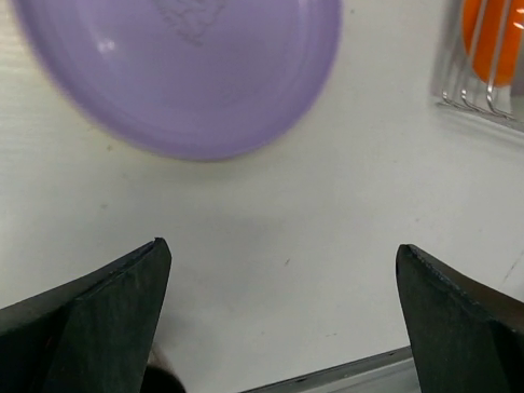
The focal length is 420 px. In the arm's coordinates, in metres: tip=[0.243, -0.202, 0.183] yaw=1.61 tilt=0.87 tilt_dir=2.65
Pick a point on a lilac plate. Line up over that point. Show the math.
Lilac plate: pixel (176, 36)
Where the gripper would land: (164, 189)
Gap right in the picture ≈ 0.007 m
Gap up in the picture ≈ 0.102 m
Picture right, in the arm's axes = (cos(yaw), sin(yaw)) = (cos(1.61), sin(1.61)) = (-0.039, 0.999)
Picture up, in the arm's axes = (-sin(yaw), cos(yaw)) = (-0.999, -0.039)
Move = gap right * picture right + gap up * picture up = 0.007 * (-0.039, 0.999) + 0.102 * (-0.999, -0.039) = (-0.102, 0.003) m
Target = tip + move = (0.243, -0.202) + (-0.102, 0.003) = (0.141, -0.199) m
Distance to move = sqrt((-0.102)^2 + 0.003^2) = 0.102 m
Lined up already (within 0.02 m)? 0.102 >= 0.02, so no
